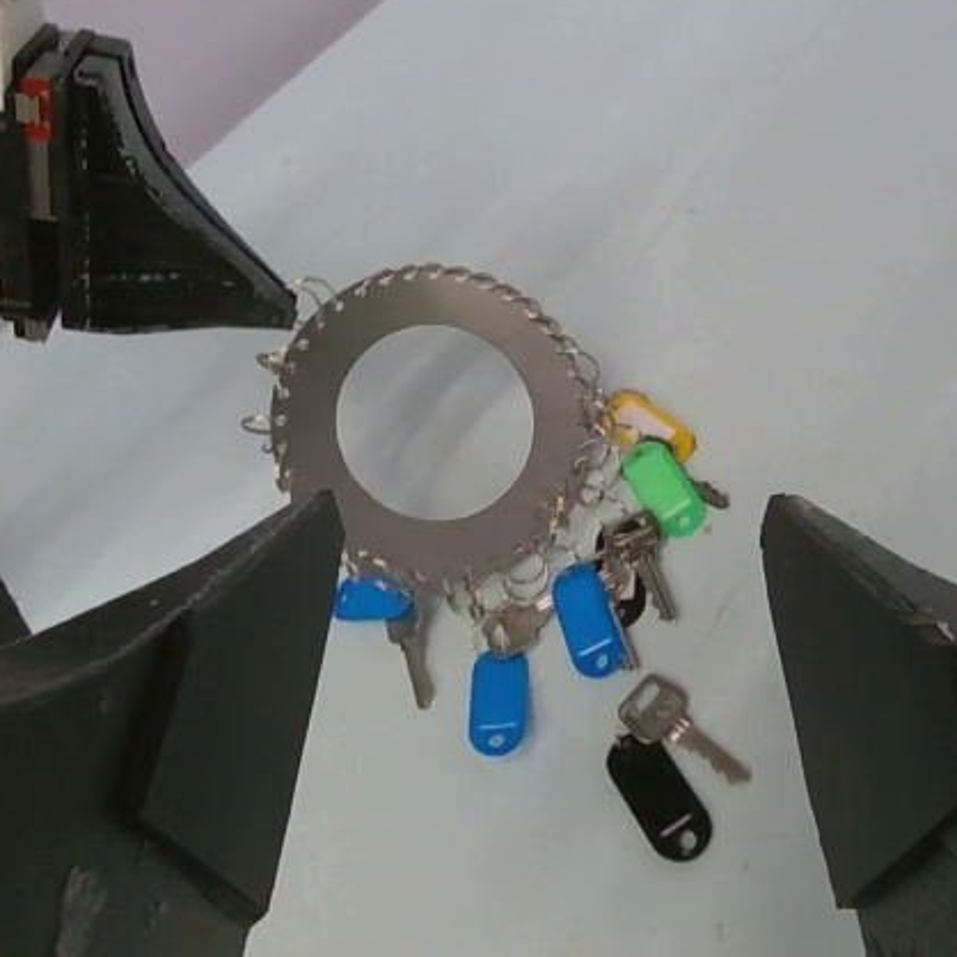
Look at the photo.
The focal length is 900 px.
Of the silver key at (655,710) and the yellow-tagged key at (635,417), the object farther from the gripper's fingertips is the yellow-tagged key.
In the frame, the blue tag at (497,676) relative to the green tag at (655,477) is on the left.
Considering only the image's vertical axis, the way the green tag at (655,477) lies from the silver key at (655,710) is up.
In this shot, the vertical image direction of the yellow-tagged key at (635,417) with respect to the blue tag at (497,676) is up.
